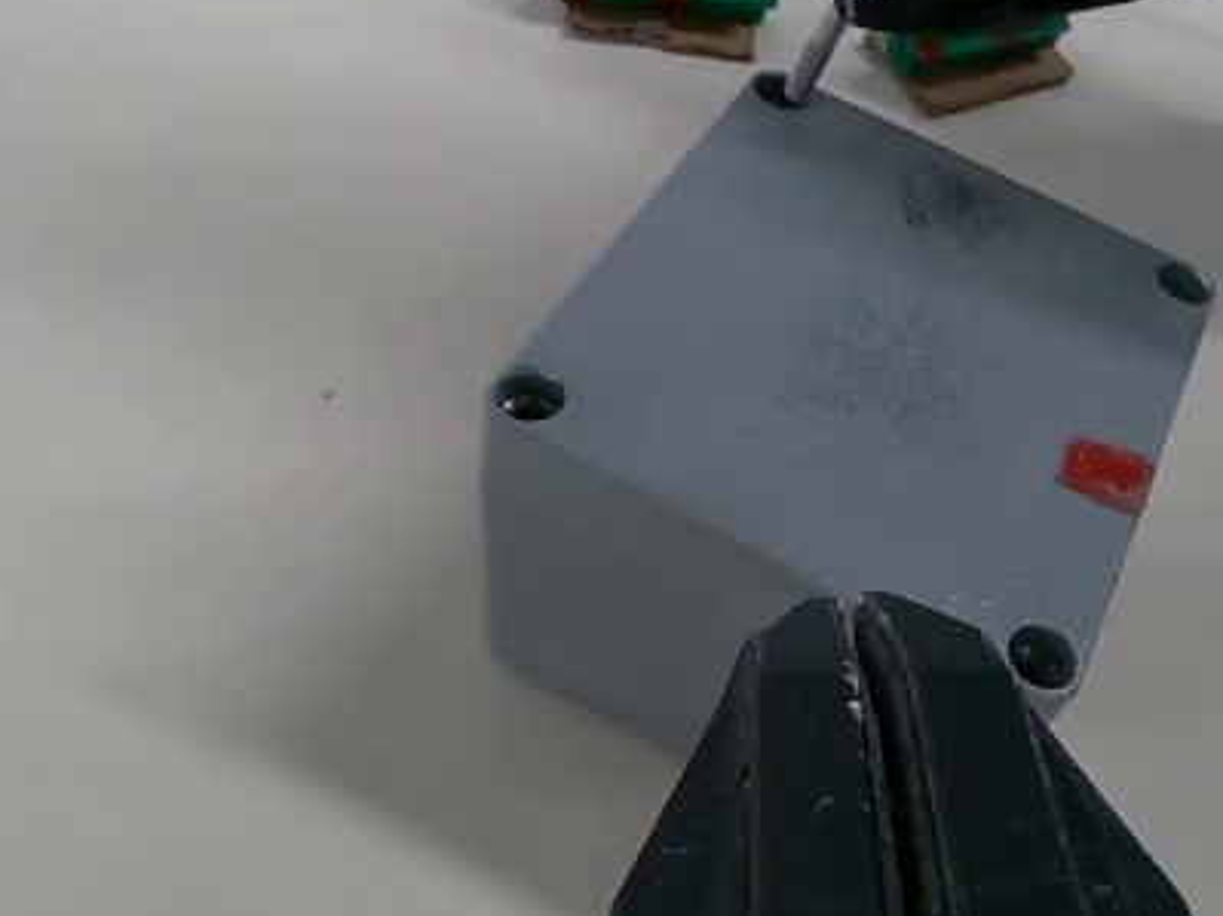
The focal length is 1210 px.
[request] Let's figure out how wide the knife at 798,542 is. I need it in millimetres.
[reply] Not in frame
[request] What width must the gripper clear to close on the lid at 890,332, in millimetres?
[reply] 71 mm
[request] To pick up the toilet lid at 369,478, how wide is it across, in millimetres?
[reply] Not in the image
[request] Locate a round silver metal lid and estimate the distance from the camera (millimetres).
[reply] Not in frame
